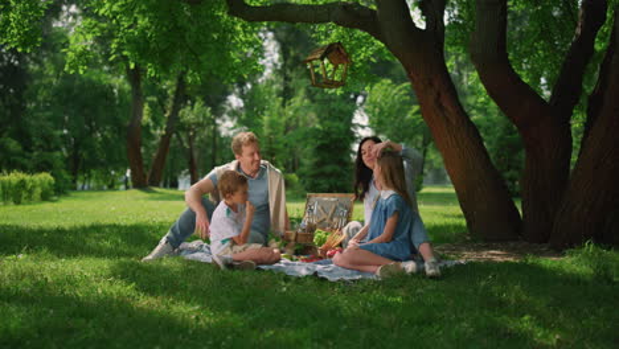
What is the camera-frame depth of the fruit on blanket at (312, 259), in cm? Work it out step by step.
Edges: (299, 260), (322, 257)
Physical span across the line of sight ≈ 30.0 cm
Apparent span = √((322 - 299)² + (260 - 257)²) = 23 px
Focal length ≈ 570 px
Distance = focal length × physical span / apparent span = 570 × 30.0 / 23 = 743.5 cm
